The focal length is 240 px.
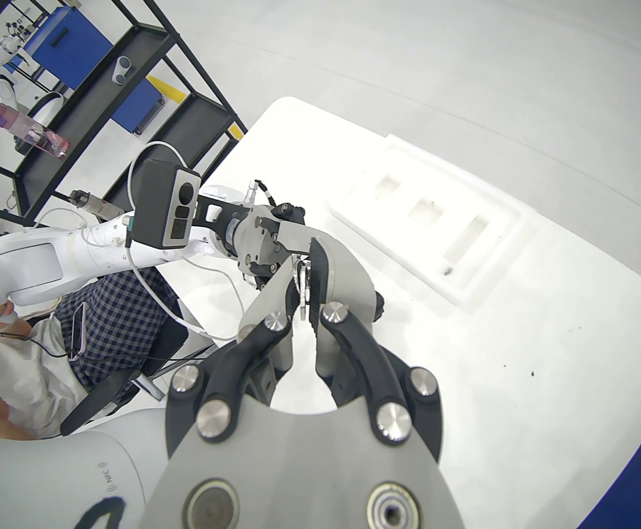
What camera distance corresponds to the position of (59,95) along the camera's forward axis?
1.541 m

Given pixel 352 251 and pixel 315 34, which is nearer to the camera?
pixel 352 251

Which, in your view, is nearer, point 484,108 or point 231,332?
point 231,332

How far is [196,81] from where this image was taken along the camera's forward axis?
1.849 meters

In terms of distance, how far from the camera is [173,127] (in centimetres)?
111.6

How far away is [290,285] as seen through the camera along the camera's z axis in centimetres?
10.8

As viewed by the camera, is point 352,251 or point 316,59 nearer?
point 352,251

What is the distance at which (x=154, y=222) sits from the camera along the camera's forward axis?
0.185 m

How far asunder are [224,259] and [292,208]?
40.3 cm

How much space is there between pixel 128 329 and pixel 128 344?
0.046 metres

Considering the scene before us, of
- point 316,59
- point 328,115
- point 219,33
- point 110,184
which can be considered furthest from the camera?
point 219,33

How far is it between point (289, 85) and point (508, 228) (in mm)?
1660

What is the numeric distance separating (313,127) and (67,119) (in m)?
0.892

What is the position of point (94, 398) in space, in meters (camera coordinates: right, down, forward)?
(-0.542, 0.365, 0.551)

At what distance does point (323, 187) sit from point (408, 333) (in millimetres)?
358

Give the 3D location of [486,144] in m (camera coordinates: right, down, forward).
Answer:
(0.825, -0.509, 1.078)

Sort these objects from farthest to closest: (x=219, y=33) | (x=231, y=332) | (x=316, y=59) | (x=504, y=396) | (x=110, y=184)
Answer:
(x=219, y=33) > (x=110, y=184) > (x=316, y=59) > (x=231, y=332) > (x=504, y=396)

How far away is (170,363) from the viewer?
0.774m

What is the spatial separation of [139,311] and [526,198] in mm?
1485

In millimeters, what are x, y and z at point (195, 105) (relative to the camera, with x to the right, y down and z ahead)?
(-564, -703, 1121)

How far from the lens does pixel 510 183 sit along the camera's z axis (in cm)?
99.9

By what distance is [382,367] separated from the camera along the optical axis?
68mm

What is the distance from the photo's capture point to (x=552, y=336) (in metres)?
0.361
